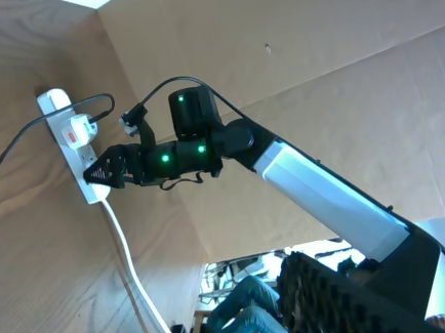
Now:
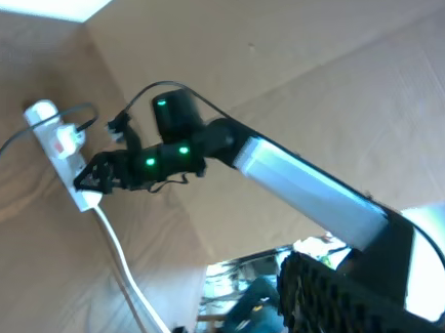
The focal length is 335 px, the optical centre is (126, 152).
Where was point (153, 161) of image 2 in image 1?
[168, 158]
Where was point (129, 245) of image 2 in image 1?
[133, 240]
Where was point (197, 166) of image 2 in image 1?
[214, 166]
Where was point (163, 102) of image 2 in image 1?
[182, 99]
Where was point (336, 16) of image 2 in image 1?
[357, 22]
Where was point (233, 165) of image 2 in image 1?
[252, 167]
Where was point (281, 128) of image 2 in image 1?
[290, 131]
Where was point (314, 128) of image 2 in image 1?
[323, 134]
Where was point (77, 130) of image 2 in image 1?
[90, 121]
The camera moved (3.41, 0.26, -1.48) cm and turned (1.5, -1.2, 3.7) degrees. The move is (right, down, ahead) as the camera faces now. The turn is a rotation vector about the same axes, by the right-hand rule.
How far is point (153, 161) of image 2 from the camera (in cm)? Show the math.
In image 1: (168, 158)
Lens distortion: small
Without the rotation = (168, 158) rotated by (-1.5, 1.2, -3.7) degrees = (176, 164)
Disparity in x = 176 − 153 = 23 px
Pixels from centre = 176 − 126 = 50 px
Depth = (focal length × move right − pixels from centre × move ahead) ÷ disparity = (335 × 3.41 − 50 × (-1.48)) ÷ 23 = (1142.35 − (-74)) ÷ 23 = 1216.35 ÷ 23 = 52.9 cm
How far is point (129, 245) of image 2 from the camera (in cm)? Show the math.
In image 1: (133, 240)
Lens distortion: small
Without the rotation = (133, 240) rotated by (-1.5, 1.2, -3.7) degrees = (146, 249)
Disparity in x = 146 − 129 = 17 px
Pixels from centre = 146 − 126 = 20 px
Depth = (focal length × move right − pixels from centre × move ahead) ÷ disparity = (335 × 3.41 − 20 × (-1.48)) ÷ 17 = (1142.35 − (-29.6)) ÷ 17 = 1171.95 ÷ 17 = 68.9 cm
